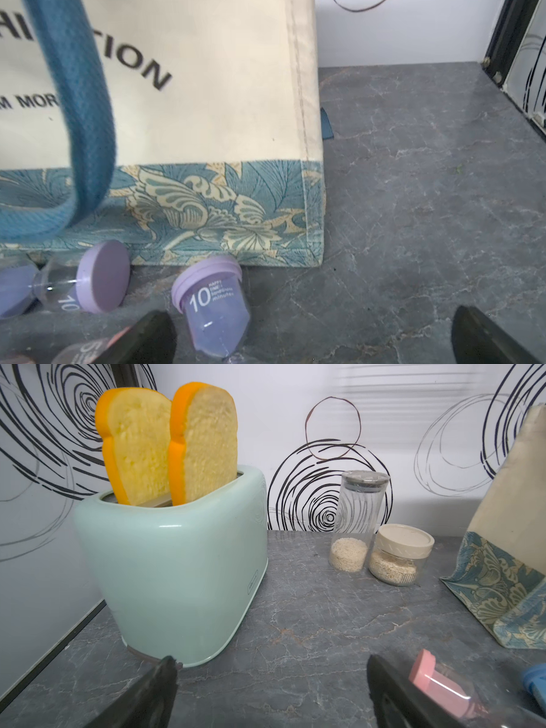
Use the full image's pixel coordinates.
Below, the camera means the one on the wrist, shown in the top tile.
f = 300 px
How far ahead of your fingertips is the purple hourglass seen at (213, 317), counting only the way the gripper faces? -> around 5.0 cm
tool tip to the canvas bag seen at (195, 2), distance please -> around 12.4 cm
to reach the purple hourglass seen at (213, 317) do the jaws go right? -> nope
